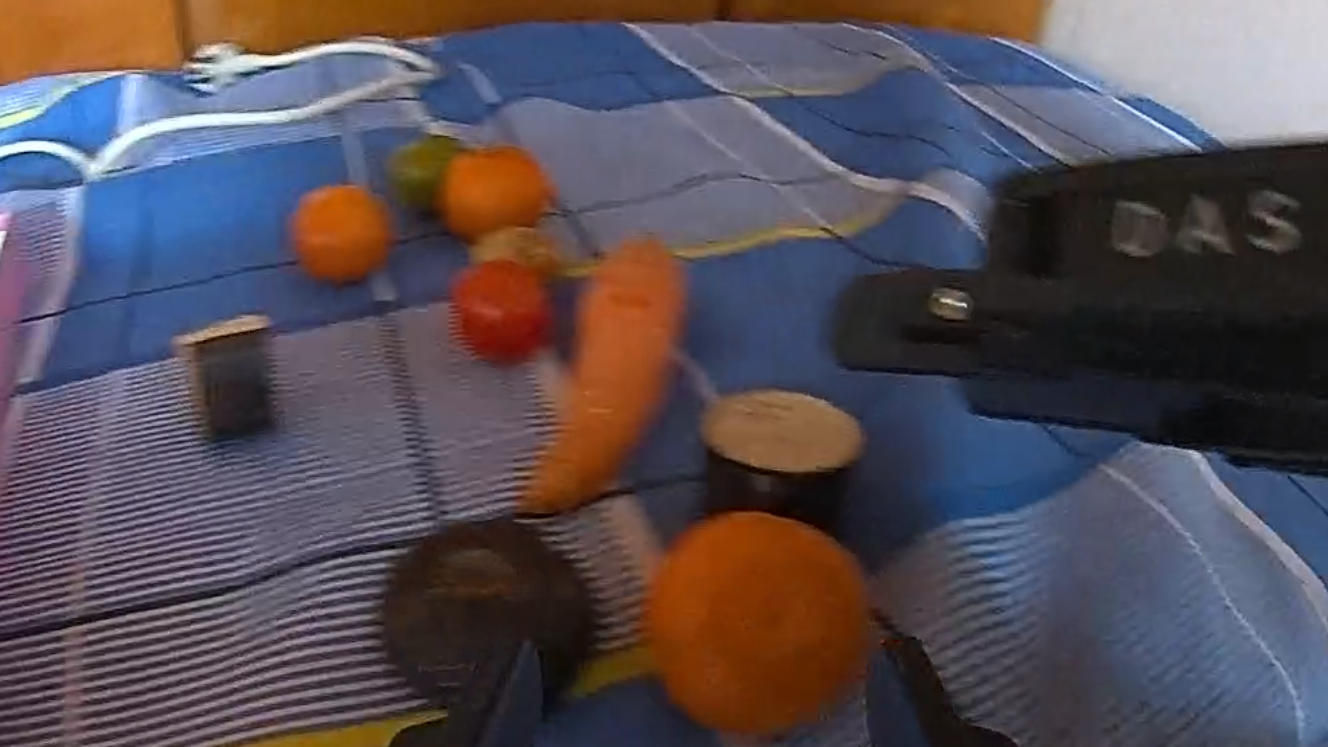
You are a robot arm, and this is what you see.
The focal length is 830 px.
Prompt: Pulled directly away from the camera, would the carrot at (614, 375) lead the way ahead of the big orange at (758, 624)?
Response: yes

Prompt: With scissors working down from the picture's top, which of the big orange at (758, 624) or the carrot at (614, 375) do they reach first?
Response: the carrot

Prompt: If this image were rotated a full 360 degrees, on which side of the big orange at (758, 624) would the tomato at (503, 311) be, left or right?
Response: left

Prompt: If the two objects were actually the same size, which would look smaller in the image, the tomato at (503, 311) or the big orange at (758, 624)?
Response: the tomato

